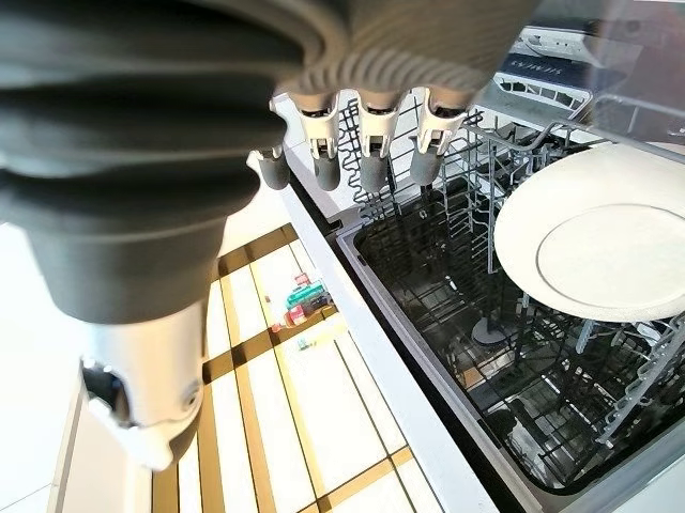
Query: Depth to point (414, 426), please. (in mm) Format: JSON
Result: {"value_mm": 269}
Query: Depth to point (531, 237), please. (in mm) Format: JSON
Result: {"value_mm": 241}
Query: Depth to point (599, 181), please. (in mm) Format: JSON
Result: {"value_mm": 193}
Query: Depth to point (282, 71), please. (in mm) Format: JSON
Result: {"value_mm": 59}
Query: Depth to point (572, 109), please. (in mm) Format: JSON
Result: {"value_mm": 261}
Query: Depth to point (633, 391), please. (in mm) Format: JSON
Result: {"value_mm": 207}
